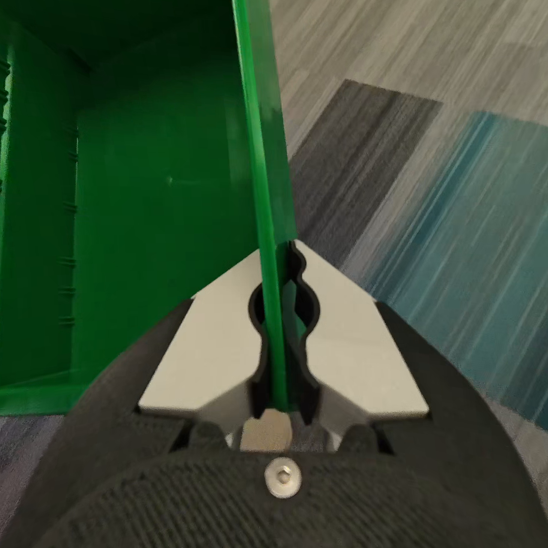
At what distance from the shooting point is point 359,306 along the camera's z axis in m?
0.09

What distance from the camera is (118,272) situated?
0.773ft

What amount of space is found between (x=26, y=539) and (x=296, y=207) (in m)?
1.25

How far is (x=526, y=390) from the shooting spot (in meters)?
0.83

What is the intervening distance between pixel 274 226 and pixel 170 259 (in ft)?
0.45

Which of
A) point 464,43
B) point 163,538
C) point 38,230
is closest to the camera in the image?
point 163,538

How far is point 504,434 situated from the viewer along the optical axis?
0.06 m

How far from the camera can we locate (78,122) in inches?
10.56

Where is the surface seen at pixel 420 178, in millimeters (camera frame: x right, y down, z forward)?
(552, -359, 1108)

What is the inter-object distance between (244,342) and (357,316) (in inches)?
1.32

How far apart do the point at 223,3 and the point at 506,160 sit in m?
1.19

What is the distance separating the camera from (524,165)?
1.00 meters

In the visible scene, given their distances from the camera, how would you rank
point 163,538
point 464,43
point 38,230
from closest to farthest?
point 163,538, point 38,230, point 464,43

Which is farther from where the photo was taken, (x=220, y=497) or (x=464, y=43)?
(x=464, y=43)

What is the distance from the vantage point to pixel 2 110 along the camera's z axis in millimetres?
221

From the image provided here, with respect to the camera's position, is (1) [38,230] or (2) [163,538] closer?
(2) [163,538]

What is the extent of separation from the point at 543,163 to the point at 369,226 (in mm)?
601

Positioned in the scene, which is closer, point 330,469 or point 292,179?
point 330,469

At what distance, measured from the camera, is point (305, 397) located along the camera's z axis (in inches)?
2.96

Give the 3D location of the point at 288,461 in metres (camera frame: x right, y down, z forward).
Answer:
(0.003, 0.032, 0.053)

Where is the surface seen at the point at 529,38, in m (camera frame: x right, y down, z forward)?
(0.993, -0.914, 1.116)

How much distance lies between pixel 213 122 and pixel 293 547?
0.24m

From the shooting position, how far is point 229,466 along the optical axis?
5.2cm
